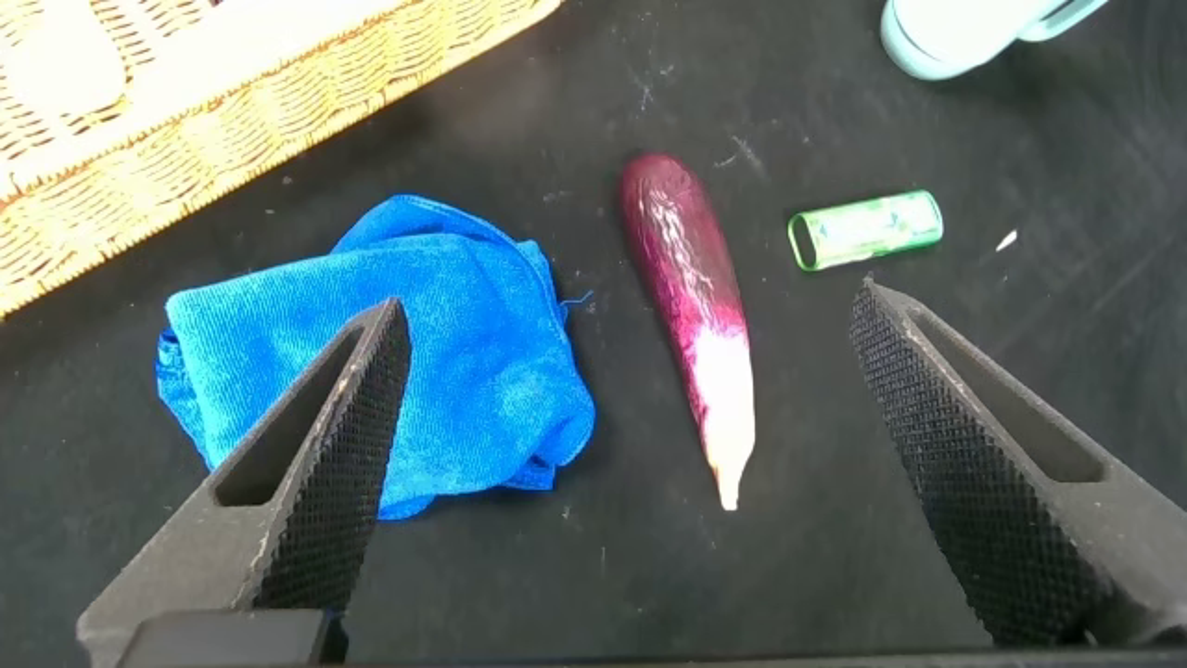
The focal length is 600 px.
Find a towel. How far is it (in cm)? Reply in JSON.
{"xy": [460, 353], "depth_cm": 24.3}
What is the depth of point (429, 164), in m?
0.301
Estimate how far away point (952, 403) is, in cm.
9.0
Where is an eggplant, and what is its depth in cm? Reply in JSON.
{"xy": [690, 295], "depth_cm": 27.4}
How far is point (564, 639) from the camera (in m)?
0.259
